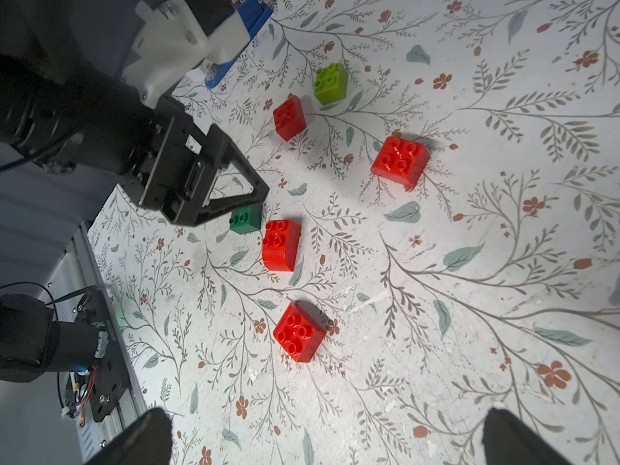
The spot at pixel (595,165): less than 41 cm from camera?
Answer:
Yes
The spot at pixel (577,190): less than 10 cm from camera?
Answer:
No
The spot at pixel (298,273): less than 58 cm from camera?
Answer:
Yes
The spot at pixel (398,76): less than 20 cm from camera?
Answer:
No
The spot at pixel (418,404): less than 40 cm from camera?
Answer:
Yes
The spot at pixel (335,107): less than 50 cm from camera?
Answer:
Yes
